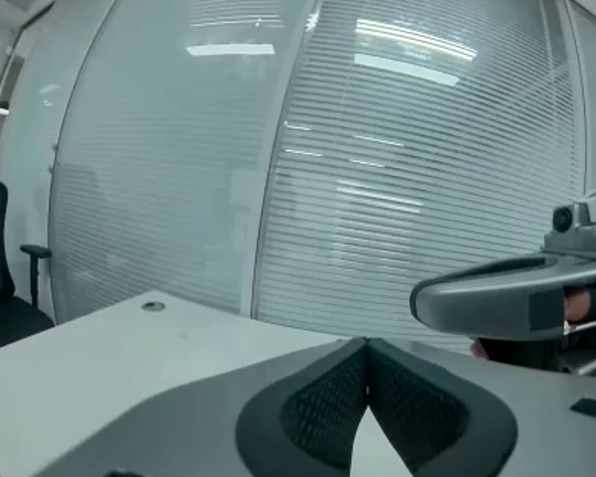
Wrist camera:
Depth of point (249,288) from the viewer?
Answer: Point (249,288) sits about 637 mm away.
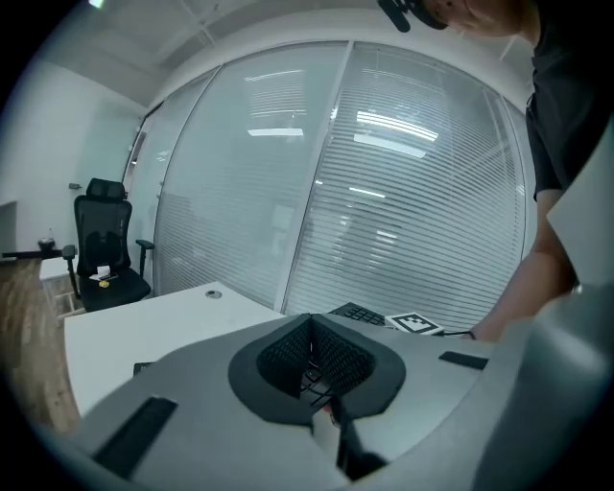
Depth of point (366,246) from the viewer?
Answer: Point (366,246) sits about 455 mm away.
